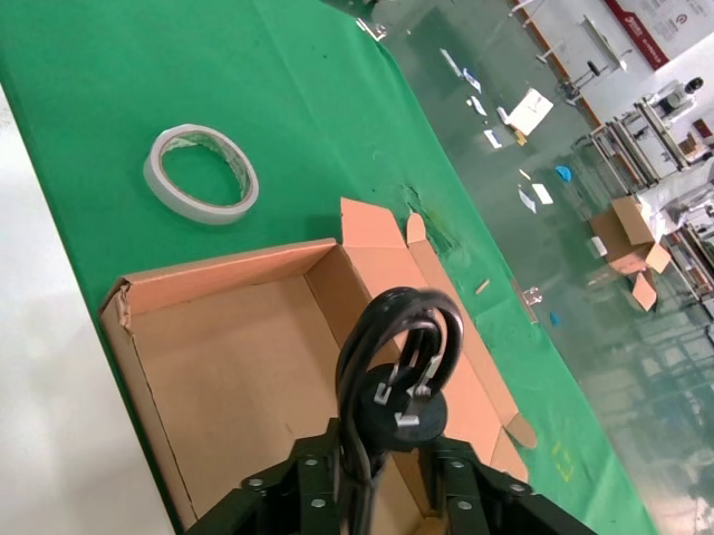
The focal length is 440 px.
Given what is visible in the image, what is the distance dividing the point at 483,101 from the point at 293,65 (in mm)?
3781

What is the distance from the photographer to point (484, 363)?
1.703 feet

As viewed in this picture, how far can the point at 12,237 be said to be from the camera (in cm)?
24.9

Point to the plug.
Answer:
[408, 410]

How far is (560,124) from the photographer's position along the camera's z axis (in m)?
5.44

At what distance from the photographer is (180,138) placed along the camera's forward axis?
364 millimetres

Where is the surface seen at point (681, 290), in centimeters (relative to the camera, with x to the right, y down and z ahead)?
(419.7, 26.6, 564.0)

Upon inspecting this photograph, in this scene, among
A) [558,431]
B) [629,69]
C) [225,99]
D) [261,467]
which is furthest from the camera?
[629,69]

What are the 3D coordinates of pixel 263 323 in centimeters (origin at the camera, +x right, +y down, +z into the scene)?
(-7.5, 4.2, 34.1)

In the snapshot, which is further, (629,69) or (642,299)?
(629,69)

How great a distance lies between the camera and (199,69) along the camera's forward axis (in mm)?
430

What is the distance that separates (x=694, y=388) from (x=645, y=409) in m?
1.65

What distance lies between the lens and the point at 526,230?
3221mm

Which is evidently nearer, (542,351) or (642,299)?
(542,351)

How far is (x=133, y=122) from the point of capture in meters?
0.35

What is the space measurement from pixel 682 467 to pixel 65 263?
4.19 meters

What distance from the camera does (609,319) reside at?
140.91 inches

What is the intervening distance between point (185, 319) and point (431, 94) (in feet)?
10.76
